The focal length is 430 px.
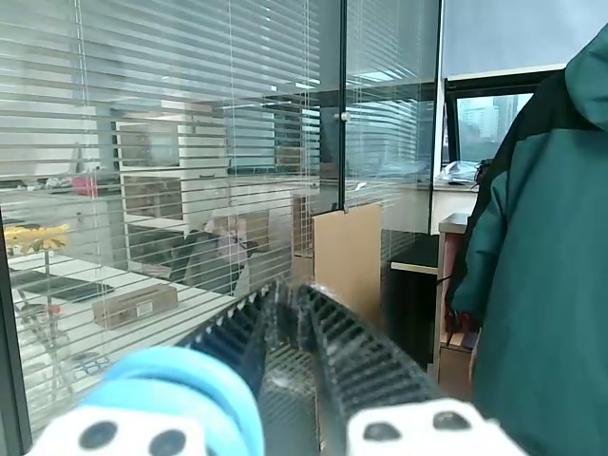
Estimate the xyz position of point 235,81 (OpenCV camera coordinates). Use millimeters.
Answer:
(-143, -314, 961)

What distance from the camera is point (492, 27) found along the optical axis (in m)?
2.02

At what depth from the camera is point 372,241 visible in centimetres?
159.6

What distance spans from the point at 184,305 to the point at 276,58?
2.074ft

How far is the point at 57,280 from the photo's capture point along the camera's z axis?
69.6 cm

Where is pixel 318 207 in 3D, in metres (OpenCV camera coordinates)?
(0.059, -0.044, 1.304)

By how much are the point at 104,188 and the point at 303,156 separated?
602 mm

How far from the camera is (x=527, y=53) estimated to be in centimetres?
197.9

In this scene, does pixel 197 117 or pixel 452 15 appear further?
pixel 452 15

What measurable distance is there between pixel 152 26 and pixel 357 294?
1.07 meters

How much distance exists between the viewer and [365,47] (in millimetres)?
1424

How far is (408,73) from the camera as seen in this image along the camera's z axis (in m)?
1.76

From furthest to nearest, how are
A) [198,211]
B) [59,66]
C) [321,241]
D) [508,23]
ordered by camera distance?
[508,23]
[321,241]
[198,211]
[59,66]

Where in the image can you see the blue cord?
(180, 381)

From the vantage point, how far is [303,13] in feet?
3.72

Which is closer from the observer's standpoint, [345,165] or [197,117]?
[197,117]

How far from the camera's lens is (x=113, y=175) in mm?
750

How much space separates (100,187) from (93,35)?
0.24m
